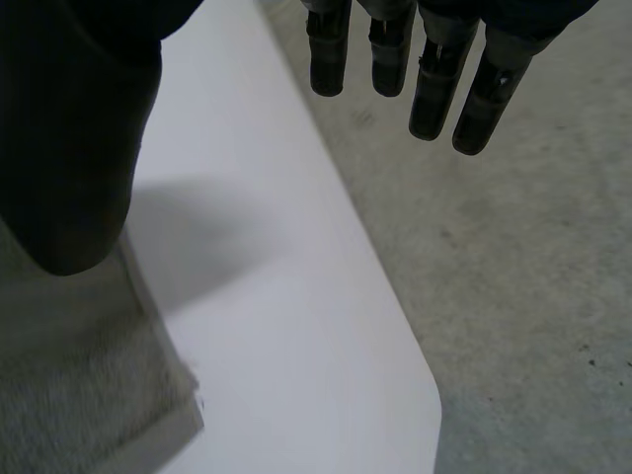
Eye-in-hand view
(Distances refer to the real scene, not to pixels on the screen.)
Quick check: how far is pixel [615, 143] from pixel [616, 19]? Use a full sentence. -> The distance of pixel [615, 143] from pixel [616, 19] is about 13.6 cm.
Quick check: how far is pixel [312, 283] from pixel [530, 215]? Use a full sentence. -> The distance of pixel [312, 283] from pixel [530, 215] is about 31.3 cm.
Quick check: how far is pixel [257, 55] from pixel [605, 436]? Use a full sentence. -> The distance of pixel [257, 55] from pixel [605, 436] is about 69.5 cm.
